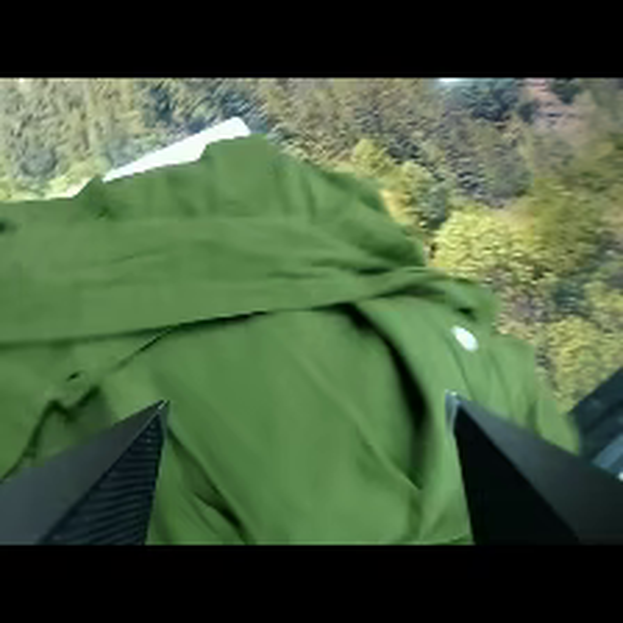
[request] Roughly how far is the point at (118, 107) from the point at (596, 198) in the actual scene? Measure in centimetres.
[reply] 40.6 centimetres or so.
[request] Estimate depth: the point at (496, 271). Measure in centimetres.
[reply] About 53.2 centimetres.
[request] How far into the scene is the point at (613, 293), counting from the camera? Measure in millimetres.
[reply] I'd say 551 millimetres.
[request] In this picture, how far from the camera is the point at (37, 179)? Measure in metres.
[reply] Looks like 0.459 metres.
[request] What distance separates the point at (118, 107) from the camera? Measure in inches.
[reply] Somewhere near 19.2 inches.
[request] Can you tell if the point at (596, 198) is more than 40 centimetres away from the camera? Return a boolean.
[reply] True
